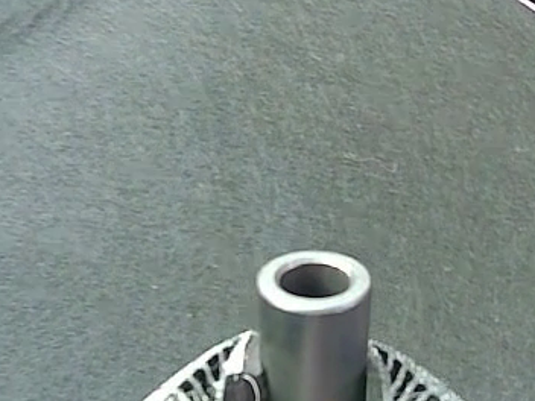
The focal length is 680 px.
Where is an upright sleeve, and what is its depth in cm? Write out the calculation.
Pixel: (313, 344)
Edges: (262, 363), (367, 363)
Size in pixels = 367 − 262 = 105 px
Physical size ≈ 1.7 cm
Depth = focal length × physical size / size in pixels = 680 × 1.7 / 105 = 11.0 cm
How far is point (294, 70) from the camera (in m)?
0.304
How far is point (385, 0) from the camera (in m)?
0.357
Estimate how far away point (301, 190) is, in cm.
26.4
